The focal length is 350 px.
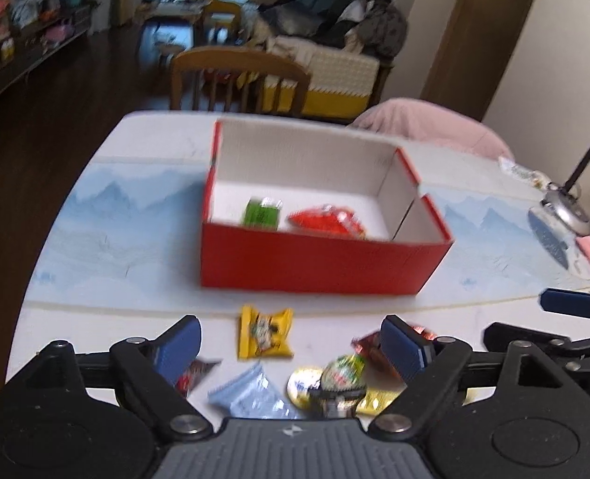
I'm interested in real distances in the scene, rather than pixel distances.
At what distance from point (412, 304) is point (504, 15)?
2614mm

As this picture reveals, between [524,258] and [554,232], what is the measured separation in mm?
228

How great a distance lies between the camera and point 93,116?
1973 millimetres

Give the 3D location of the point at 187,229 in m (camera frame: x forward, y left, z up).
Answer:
(0.447, 0.142, 0.013)

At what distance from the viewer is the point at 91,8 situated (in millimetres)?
3033

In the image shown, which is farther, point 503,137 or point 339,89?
point 339,89

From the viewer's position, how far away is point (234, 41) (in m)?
3.624

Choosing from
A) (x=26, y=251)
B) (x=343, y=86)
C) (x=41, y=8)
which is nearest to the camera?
(x=26, y=251)

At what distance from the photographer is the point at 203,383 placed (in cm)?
31.0

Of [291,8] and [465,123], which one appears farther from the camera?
[291,8]

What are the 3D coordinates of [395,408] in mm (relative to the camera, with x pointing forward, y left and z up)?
(65, -21, -36)

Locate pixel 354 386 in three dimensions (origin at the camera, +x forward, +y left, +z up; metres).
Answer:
(0.315, -0.058, -0.142)

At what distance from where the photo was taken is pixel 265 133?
479 mm

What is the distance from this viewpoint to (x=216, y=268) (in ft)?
1.185

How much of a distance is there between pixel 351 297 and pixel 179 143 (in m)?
0.402

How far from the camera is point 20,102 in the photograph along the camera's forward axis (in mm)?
1926

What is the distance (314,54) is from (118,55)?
7.448 feet

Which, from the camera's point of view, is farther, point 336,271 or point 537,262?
point 537,262

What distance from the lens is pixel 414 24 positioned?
1.863 meters

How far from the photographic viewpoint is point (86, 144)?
1.745 meters

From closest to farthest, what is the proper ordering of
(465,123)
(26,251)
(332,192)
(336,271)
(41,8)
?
1. (336,271)
2. (332,192)
3. (465,123)
4. (26,251)
5. (41,8)

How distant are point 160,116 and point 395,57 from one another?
1938mm

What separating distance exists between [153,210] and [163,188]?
5.0cm
